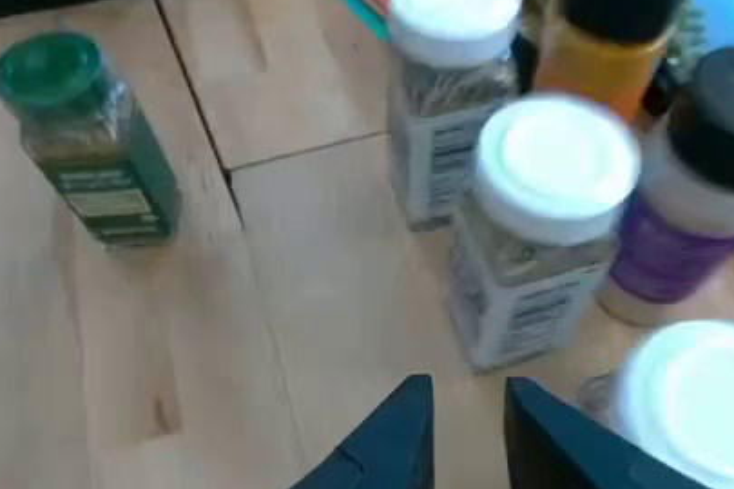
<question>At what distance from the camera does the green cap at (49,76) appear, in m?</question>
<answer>It's 0.239 m away.</answer>
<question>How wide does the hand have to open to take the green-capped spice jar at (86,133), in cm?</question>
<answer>It measures about 5.0 cm.</answer>
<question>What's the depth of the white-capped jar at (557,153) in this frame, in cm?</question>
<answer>Depth: 16.2 cm.</answer>
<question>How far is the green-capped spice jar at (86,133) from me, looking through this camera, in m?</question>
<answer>It's about 0.250 m away.</answer>
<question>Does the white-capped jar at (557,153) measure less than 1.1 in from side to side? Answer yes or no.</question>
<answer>no</answer>
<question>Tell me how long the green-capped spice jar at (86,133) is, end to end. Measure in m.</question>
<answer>Maybe 0.107 m.</answer>
